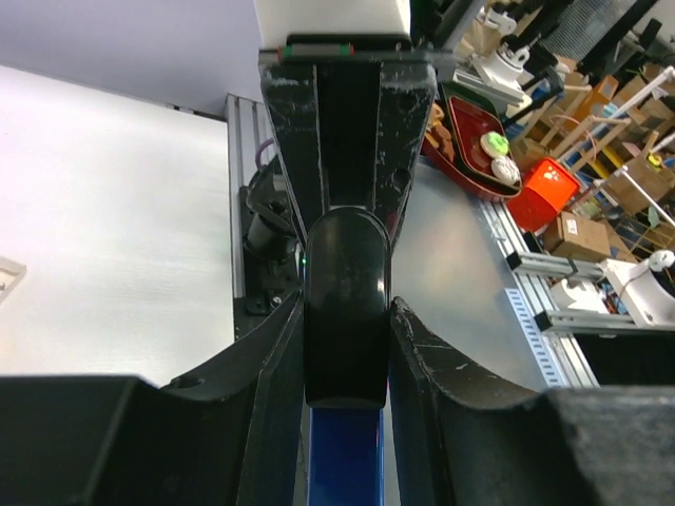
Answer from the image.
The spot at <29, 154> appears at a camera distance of 0.469 m.
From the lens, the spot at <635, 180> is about 2.747 m away.
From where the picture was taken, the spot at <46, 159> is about 0.475 m away.
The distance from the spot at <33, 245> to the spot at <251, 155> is 0.318 m.
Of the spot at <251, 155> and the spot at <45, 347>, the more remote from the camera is the spot at <251, 155>.
